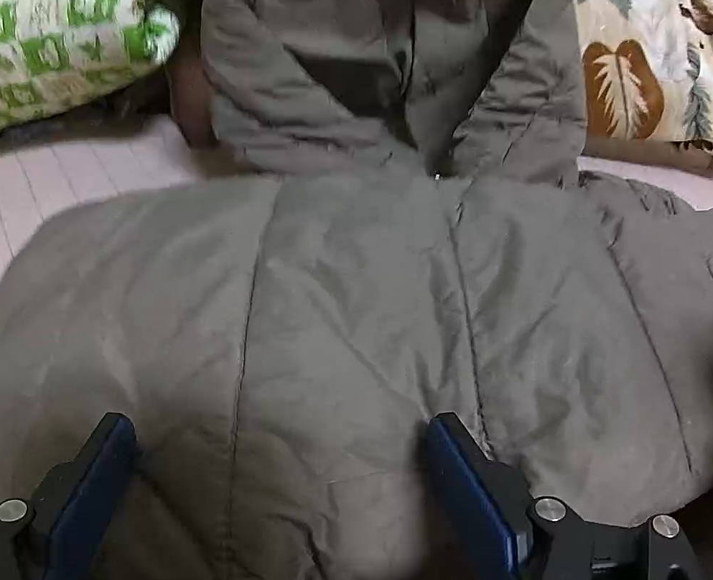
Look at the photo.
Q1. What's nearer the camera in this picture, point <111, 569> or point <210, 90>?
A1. point <111, 569>

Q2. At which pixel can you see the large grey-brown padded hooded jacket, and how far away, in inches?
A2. <357, 309>, 5.4 inches

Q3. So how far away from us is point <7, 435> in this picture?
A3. 4.1 inches

